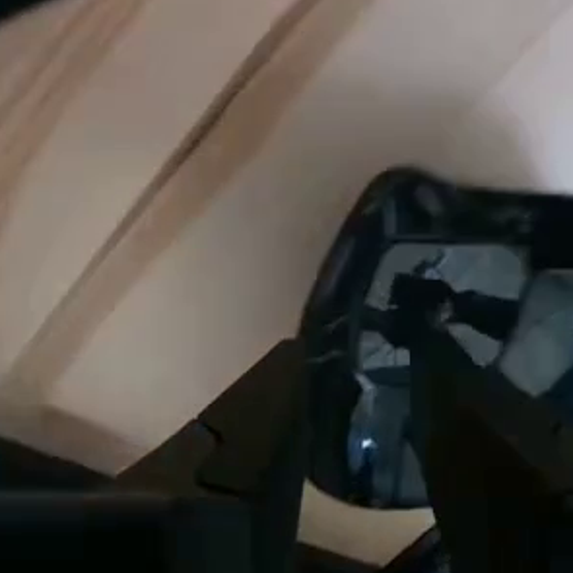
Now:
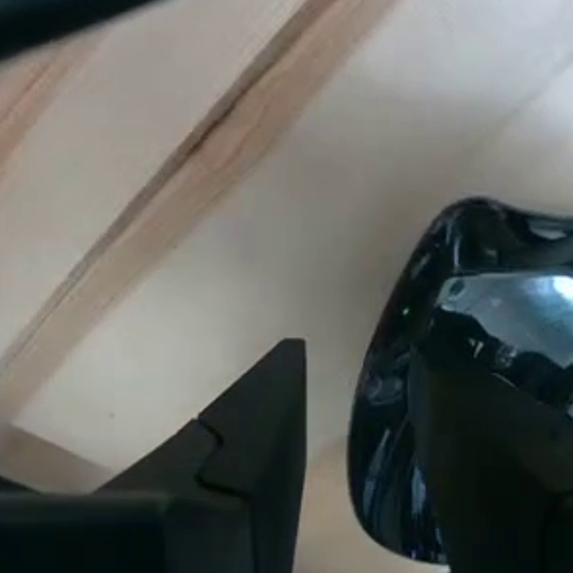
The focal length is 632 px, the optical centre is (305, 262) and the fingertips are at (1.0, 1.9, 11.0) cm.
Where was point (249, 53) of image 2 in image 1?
[239, 60]
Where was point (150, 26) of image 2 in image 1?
[152, 40]
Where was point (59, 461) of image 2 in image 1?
[88, 434]
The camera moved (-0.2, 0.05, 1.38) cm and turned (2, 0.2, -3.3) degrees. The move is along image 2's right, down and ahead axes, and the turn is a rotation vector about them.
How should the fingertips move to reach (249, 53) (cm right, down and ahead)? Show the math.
In image 1: (239, 60)
Lens distortion: small
Without the rotation = (239, 60) rotated by (-2, -0.2, 3.3) degrees = (248, 81)
Shift in y = 81 - 53 = 28 px
Pixels from centre = 81 - 262 = -181 px
Depth = (focal length * move down - pixels from centre * move ahead) / shift = (632 * 0.05 - (-181) * 1.38) / 28 = (31.6 - (-249.78)) / 28 = 281.38 / 28 = 10.0 cm
Right of the camera = (x - centre x) * depth / focal length = (249 - 305) * 10.0 / 632 = -0.9 cm
Down from the camera = (y - centre y) * depth / focal length = (53 - 262) * 10.0 / 632 = -3.3 cm
From the fingertips = (right, down, depth) - fingertips = (-0.9, -3.3, 10.0) - (1.0, 1.9, 11.0) = (-1.9, -5.2, -1.0) cm
Would closing now pinch that exact spot? no
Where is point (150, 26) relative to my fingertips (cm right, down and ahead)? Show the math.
In image 1: (152, 40)
Lens distortion: small
Without the rotation = (152, 40) rotated by (-2, -0.2, 3.3) degrees = (164, 56)
Shift in y = 56 - 26 = 30 px
Pixels from centre = 56 - 262 = -206 px
Depth = (focal length * move down - pixels from centre * move ahead) / shift = (632 * 0.05 - (-206) * 1.38) / 30 = (31.6 - (-284.28)) / 30 = 315.88 / 30 = 10.5 cm
Right of the camera = (x - centre x) * depth / focal length = (150 - 305) * 10.5 / 632 = -2.6 cm
Down from the camera = (y - centre y) * depth / focal length = (26 - 262) * 10.5 / 632 = -3.9 cm
From the fingertips = (right, down, depth) - fingertips = (-2.6, -3.9, 10.5) - (1.0, 1.9, 11.0) = (-3.6, -5.8, -0.5) cm
Would closing now pinch that exact spot? no
